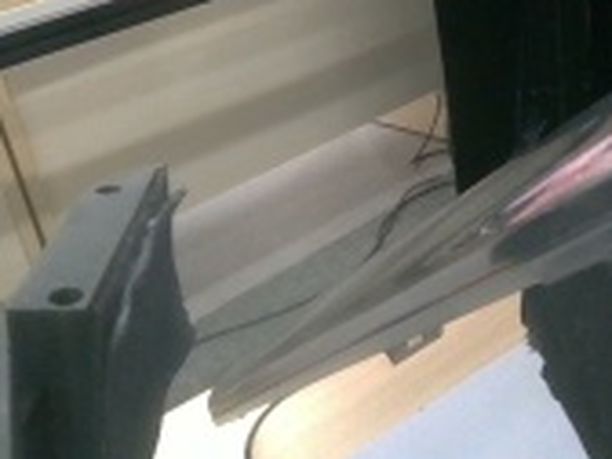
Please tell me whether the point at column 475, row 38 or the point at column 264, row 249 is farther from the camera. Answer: the point at column 264, row 249
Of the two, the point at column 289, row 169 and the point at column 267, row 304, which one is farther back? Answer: the point at column 289, row 169
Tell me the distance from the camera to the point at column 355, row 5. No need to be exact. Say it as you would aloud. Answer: five feet
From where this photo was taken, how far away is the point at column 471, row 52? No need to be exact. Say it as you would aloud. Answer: five feet
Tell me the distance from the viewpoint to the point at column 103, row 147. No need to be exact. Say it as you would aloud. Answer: five feet
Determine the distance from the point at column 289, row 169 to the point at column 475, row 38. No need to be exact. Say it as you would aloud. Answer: three feet
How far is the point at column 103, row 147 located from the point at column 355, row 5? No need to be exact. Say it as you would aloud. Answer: two feet
